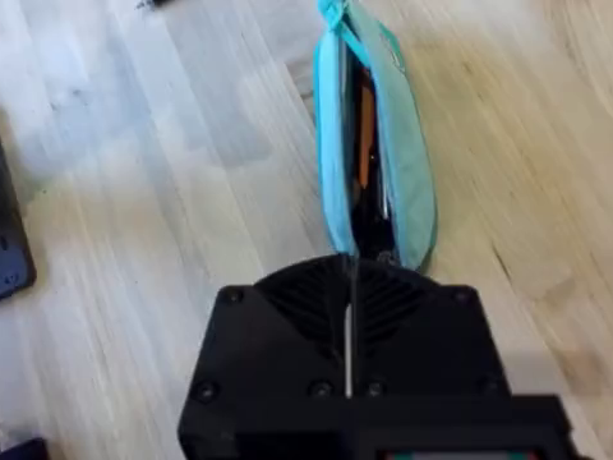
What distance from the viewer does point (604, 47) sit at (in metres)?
0.382

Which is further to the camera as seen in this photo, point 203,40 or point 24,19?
point 24,19

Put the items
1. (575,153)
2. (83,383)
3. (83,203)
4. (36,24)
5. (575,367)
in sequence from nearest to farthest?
(575,367)
(575,153)
(83,383)
(83,203)
(36,24)

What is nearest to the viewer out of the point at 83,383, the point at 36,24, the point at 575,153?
the point at 575,153

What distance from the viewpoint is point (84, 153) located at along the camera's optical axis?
46.4cm

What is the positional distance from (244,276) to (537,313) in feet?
0.788

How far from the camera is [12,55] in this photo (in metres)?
0.506

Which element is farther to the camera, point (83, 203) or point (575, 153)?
point (83, 203)

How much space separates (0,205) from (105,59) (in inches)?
6.74

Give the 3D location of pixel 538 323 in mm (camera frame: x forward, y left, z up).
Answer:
(351, -180, -73)

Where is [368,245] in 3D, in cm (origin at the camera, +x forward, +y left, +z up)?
(35.2, -4.7, -1.2)

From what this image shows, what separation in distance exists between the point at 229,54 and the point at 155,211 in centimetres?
16.6

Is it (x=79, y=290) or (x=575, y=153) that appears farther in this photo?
(x=79, y=290)

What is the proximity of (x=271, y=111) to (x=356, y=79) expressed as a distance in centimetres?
10.4

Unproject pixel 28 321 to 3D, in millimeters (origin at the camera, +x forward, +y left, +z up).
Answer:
(441, 248, -82)

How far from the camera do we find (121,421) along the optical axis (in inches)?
15.96

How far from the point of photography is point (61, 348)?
430 millimetres

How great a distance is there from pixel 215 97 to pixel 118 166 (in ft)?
0.367

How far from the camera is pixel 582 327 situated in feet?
1.128

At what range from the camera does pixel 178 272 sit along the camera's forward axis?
1.381 feet

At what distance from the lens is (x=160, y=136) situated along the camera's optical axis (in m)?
0.452

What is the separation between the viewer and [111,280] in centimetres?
43.3

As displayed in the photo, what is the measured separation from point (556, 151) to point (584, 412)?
205mm
